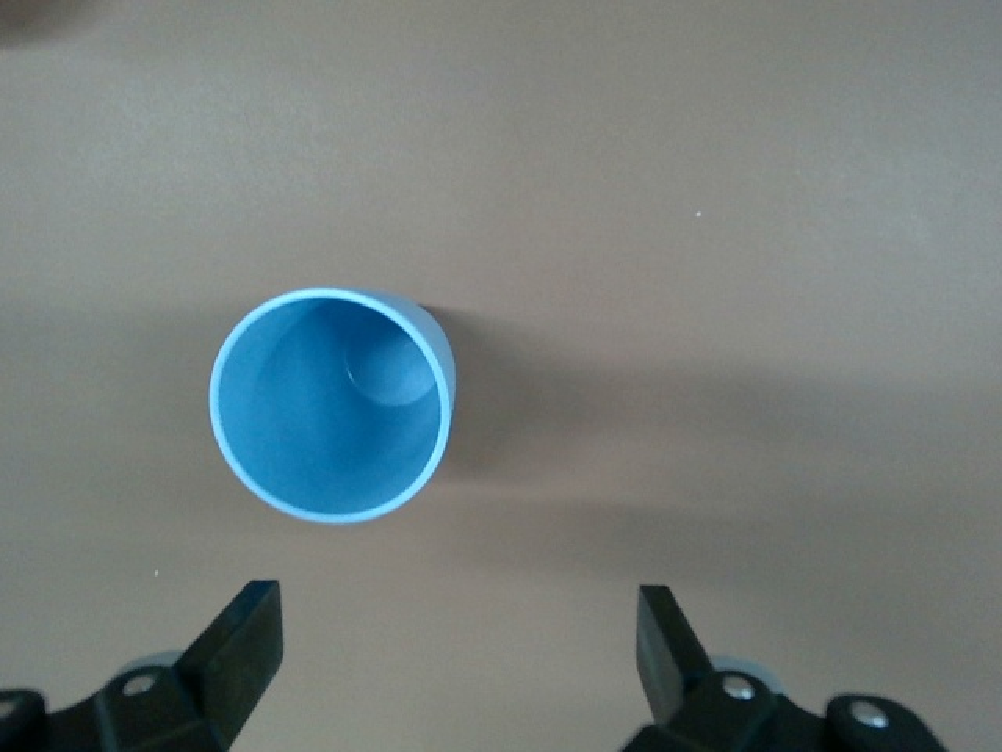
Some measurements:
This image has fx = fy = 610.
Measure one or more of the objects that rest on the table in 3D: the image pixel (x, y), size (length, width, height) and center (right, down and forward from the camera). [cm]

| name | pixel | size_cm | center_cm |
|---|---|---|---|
| blue plastic cup | [327, 404] | [7.7, 7.7, 10.5] | [-5.5, 0.1, 24.9] |

